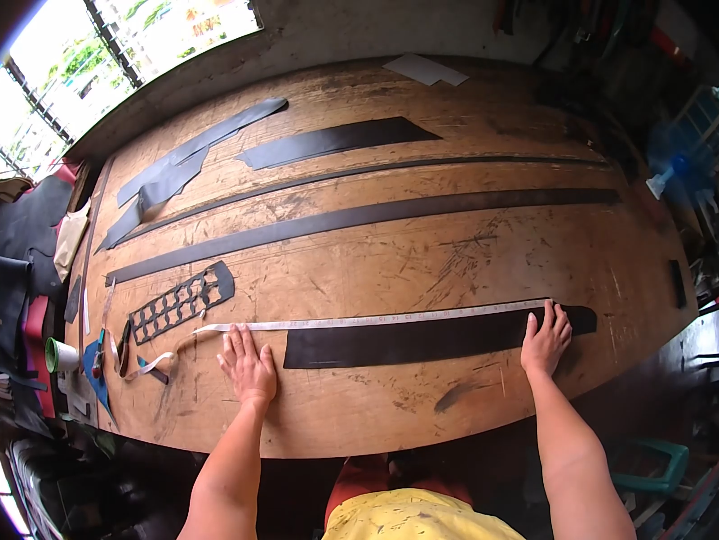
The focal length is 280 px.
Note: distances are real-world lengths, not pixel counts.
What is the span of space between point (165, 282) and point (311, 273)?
15.98 inches

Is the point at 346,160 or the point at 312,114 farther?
the point at 312,114

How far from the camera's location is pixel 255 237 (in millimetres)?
605

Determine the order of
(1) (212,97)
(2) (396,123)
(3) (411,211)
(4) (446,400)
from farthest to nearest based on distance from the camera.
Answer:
(1) (212,97), (2) (396,123), (3) (411,211), (4) (446,400)

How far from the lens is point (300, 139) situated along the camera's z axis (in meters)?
0.69

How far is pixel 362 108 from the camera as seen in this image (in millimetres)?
711

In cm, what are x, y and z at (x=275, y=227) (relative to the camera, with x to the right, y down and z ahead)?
(-19.2, -9.8, 60.9)

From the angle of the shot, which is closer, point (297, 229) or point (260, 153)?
point (297, 229)

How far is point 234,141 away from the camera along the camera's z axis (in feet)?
2.36

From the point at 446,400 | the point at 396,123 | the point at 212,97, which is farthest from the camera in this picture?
the point at 212,97

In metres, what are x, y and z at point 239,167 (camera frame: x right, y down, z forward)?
(-0.333, -0.290, 0.683)

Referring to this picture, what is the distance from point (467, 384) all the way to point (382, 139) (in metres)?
0.61

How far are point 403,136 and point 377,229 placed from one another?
288 millimetres

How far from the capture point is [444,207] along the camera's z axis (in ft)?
1.96

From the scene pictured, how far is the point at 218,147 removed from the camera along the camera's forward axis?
722 millimetres

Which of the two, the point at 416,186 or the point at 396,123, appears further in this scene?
the point at 396,123

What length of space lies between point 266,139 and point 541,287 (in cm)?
81.2

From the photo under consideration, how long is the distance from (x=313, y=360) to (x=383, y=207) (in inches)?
14.11

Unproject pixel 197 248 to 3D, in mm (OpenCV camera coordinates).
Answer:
(-408, -60, 612)

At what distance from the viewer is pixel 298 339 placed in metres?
0.53

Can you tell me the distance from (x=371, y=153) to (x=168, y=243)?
0.60 meters

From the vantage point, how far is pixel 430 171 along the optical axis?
62.7 cm

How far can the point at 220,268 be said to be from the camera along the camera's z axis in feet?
1.94
